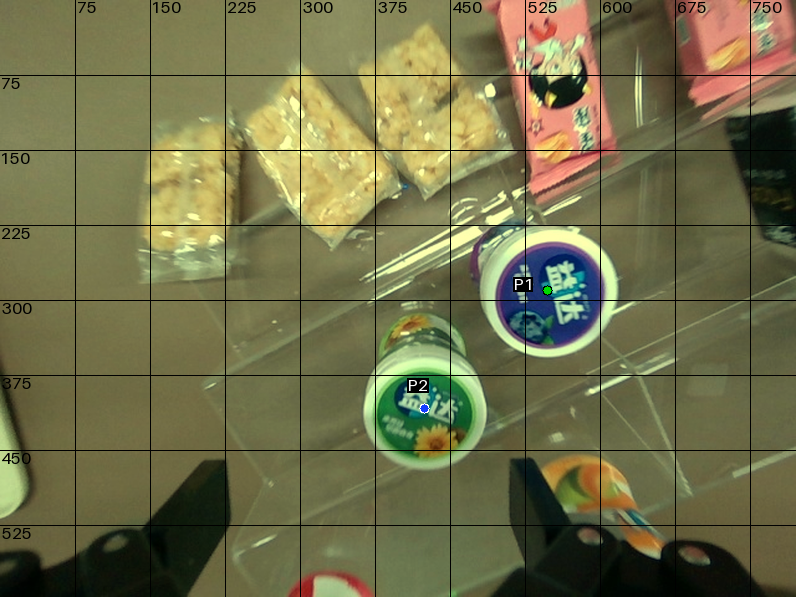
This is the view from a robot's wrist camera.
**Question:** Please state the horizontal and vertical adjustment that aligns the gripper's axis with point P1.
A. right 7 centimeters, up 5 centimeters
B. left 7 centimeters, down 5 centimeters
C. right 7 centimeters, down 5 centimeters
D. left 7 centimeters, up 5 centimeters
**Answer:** A.

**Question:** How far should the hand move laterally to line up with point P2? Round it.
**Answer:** right 2 centimeters

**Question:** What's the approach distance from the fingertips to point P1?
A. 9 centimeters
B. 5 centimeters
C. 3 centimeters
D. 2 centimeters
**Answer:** B.

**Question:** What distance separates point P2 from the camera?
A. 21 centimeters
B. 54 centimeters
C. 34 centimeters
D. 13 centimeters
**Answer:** A.

